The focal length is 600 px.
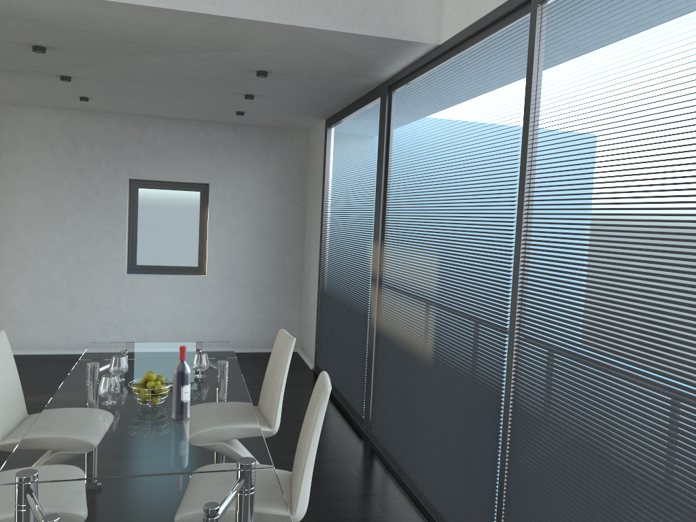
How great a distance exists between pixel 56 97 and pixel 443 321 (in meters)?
4.60

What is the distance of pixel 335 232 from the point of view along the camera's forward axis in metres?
5.90

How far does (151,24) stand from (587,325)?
281cm

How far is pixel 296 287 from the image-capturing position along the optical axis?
24.2ft

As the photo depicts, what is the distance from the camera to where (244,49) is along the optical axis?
3832 mm

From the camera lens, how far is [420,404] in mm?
3628

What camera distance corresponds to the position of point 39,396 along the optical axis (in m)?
5.21

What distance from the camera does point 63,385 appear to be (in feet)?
10.1

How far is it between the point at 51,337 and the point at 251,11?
4.97 metres

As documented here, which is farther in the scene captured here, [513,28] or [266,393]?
[266,393]

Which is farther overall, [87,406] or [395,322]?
[395,322]

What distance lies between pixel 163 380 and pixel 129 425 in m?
0.33

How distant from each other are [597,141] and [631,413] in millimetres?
940

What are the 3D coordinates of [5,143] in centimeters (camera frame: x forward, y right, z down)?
(644, -366, -125)

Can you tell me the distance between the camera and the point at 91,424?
256 centimetres

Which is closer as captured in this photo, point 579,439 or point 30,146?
point 579,439

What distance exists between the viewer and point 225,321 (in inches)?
283

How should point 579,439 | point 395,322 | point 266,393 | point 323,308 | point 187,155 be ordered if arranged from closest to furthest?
point 579,439 → point 266,393 → point 395,322 → point 323,308 → point 187,155

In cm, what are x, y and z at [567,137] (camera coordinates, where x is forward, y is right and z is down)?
(231, 84, -47)

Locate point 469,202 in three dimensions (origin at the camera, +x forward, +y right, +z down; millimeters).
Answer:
(3103, 625, -303)

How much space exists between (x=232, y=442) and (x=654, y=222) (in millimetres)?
1746

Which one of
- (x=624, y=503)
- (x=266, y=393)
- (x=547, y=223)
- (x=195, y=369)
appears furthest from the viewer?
(x=266, y=393)

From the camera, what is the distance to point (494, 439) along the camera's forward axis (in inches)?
109
